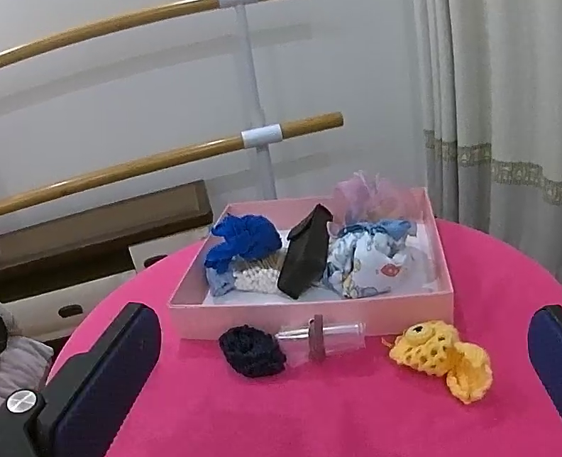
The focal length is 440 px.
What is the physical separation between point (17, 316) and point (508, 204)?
72.25 inches

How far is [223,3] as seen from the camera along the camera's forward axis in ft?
4.04

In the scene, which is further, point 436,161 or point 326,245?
point 436,161

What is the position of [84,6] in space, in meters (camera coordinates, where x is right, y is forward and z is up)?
(-0.748, 1.340, 0.776)

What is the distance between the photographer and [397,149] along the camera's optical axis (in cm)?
193.0

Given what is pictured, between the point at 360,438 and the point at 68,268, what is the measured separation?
1394mm

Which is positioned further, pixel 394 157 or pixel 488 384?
pixel 394 157

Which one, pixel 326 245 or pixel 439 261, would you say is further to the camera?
pixel 326 245

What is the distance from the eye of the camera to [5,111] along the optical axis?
143.1 cm

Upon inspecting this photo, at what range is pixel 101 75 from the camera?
1482 mm

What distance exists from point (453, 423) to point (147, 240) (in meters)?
1.30

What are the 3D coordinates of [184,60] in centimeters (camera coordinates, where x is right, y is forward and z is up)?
(-37.6, 153.6, 61.7)

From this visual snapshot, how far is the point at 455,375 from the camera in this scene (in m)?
0.33

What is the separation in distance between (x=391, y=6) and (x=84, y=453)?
1.89 m

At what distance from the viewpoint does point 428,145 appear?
178.2cm

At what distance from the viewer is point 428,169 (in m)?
1.86

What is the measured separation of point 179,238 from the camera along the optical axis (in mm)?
1469
